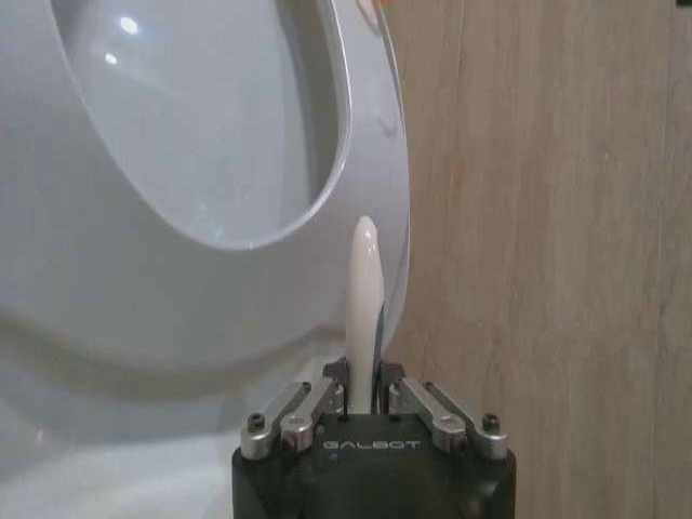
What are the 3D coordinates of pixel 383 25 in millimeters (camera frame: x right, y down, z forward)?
(37, -198, 391)

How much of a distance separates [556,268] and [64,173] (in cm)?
58.8

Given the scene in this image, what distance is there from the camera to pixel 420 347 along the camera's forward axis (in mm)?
694

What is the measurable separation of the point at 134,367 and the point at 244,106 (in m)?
0.20

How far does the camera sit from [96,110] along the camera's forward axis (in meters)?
0.25

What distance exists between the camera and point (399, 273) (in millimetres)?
342

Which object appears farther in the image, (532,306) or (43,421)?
(532,306)

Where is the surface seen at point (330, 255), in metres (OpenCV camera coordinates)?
(-0.016, -0.005, 0.285)

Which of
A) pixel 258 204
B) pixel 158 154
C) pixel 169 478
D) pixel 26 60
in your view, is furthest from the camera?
pixel 258 204

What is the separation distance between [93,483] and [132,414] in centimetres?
3.4

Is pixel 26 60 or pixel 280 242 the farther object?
pixel 280 242

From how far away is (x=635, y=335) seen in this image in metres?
0.47

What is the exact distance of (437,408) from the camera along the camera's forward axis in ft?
0.45

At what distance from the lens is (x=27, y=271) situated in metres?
0.17

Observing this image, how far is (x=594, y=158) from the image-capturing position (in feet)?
1.71

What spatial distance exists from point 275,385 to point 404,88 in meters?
0.66

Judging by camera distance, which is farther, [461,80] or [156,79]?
[461,80]

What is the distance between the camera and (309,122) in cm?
35.7

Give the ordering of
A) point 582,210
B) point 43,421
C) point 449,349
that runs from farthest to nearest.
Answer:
point 449,349, point 582,210, point 43,421

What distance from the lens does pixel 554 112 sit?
1.864ft

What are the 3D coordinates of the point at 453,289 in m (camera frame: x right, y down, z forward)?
(0.193, 0.036, 0.659)

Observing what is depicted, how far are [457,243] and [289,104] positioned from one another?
16.35 inches

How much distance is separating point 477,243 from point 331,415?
555 mm
